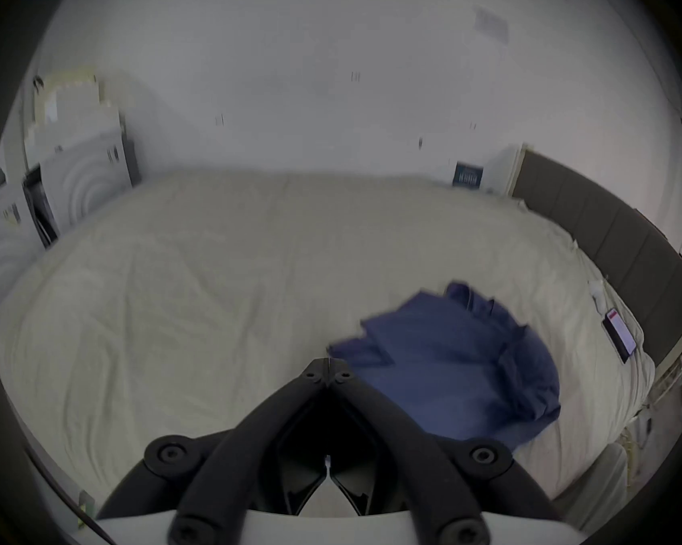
Of the point at x=451, y=123 and the point at x=334, y=352, the shallower in depth is the point at x=334, y=352.
The range from the camera to the point at x=138, y=305 is 29 cm.
Between the point at x=451, y=123 and the point at x=185, y=426, the distance is 135 cm.
Of the point at x=185, y=426 and the point at x=335, y=274, nearest the camera position is the point at x=185, y=426.
